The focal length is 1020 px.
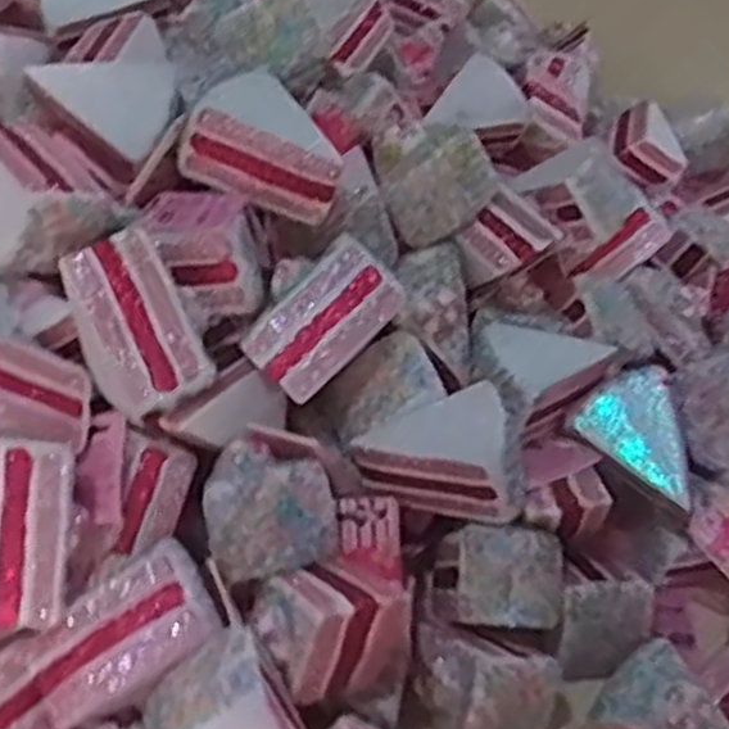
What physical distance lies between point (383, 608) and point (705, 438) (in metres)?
0.346

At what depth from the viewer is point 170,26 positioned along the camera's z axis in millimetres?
812

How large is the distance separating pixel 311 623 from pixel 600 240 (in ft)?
1.392

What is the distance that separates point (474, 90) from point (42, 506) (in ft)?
1.802

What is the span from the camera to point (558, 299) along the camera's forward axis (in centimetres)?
75.3

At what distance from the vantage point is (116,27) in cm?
72.6

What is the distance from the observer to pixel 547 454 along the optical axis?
0.675 metres

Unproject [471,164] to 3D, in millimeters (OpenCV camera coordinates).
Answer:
(69, -129, 660)

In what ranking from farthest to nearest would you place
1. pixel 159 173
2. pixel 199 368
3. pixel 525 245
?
1. pixel 525 245
2. pixel 159 173
3. pixel 199 368

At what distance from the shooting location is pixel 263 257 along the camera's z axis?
0.607 metres

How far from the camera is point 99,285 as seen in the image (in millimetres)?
530

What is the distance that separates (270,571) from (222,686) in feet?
0.304

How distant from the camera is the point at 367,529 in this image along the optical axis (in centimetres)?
59.1

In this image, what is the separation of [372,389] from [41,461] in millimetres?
201

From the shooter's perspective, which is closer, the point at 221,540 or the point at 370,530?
the point at 221,540

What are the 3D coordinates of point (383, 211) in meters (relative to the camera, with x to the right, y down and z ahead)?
(0.012, -0.096, 0.639)

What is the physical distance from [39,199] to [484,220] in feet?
1.002

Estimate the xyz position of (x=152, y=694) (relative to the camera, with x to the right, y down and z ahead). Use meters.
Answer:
(-0.103, 0.160, 0.489)

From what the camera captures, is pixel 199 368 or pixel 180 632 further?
pixel 199 368

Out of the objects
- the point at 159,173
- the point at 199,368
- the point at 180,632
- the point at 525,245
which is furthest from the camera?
the point at 525,245

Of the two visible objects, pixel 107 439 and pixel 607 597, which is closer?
pixel 107 439

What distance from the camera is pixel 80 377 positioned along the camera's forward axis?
1.847 feet

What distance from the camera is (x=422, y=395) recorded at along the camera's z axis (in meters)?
0.598
